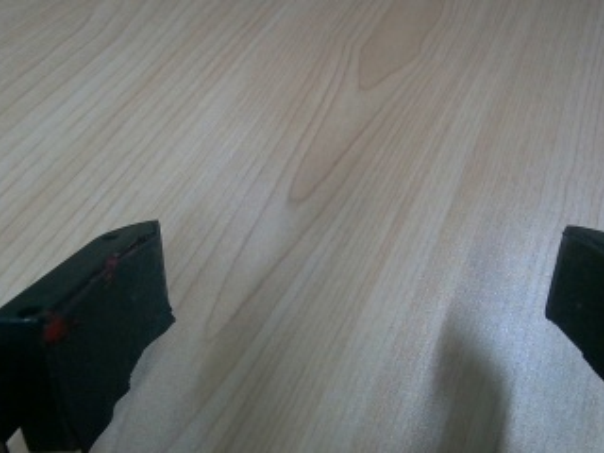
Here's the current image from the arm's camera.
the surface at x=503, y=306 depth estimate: 0.12 m
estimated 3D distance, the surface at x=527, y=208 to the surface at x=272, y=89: 0.10 m
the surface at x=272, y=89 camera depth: 0.16 m
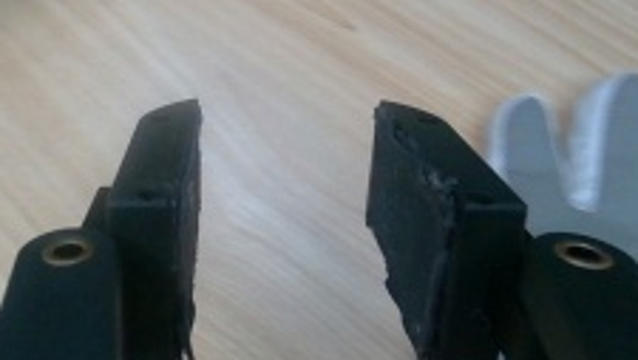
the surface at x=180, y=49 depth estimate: 0.26 m
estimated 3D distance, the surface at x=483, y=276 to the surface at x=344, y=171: 0.16 m
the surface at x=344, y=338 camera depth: 0.21 m
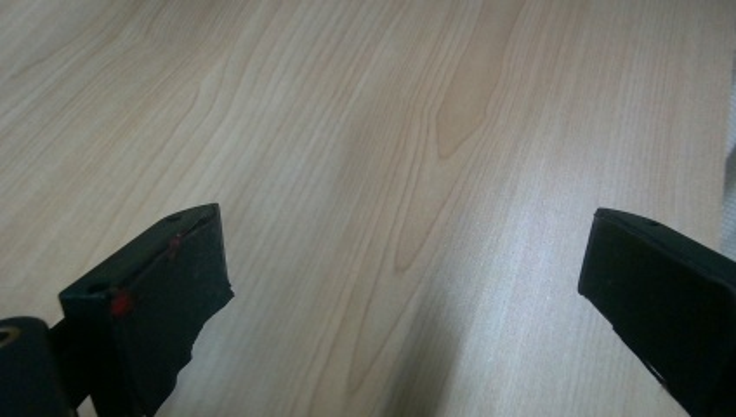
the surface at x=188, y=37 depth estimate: 0.21 m
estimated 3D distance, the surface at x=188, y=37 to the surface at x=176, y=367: 0.20 m
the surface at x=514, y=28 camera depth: 0.21 m
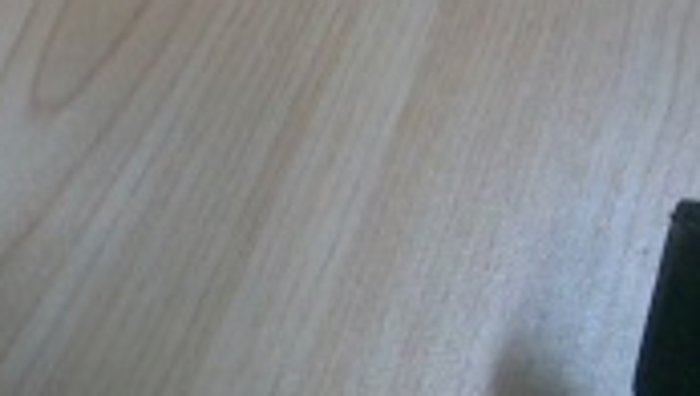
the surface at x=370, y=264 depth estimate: 0.12 m
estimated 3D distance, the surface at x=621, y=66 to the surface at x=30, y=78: 0.08 m
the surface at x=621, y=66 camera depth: 0.14 m
